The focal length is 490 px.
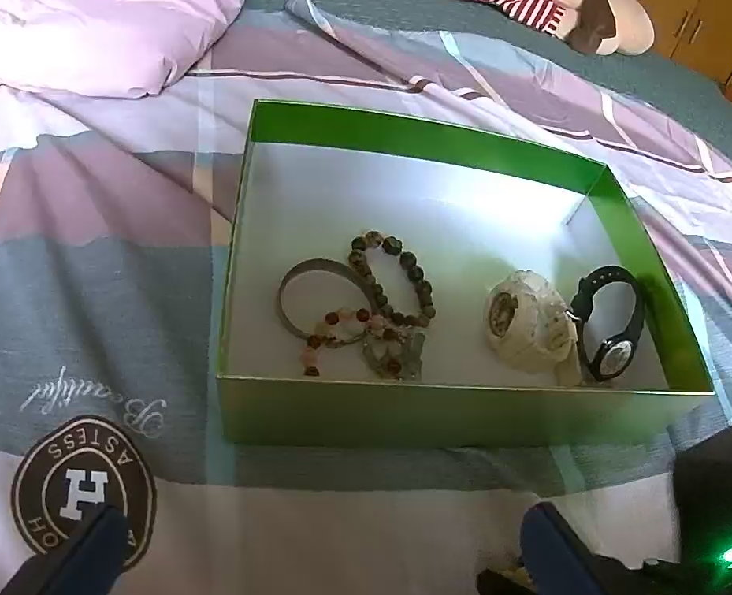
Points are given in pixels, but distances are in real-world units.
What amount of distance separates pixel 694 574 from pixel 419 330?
21.9 centimetres

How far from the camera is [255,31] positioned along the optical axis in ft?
1.783

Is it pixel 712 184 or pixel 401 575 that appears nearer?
pixel 401 575

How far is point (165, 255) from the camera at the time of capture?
0.292 meters

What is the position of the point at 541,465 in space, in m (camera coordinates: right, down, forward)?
(0.104, 0.094, 0.258)

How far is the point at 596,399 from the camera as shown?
0.216m

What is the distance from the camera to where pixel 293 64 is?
1.626ft

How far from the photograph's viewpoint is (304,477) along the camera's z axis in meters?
0.227

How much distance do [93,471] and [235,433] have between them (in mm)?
78

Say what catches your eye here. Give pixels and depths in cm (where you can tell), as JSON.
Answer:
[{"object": "cream watch", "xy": [528, 329], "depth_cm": 27.3}, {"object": "green box", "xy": [449, 412], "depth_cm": 21.2}, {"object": "black watch", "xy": [607, 325]}, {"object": "striped bedsheet", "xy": [8, 310], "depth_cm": 24.4}]

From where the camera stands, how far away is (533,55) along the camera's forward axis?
1.943ft

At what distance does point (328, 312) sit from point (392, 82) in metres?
0.337

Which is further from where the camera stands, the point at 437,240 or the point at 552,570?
the point at 437,240

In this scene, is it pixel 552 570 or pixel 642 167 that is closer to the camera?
pixel 552 570

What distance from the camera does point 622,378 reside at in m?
0.301

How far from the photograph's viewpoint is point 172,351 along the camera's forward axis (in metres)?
0.253

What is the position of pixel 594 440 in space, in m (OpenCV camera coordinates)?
(0.143, 0.083, 0.267)

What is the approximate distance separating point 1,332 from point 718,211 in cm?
79.9
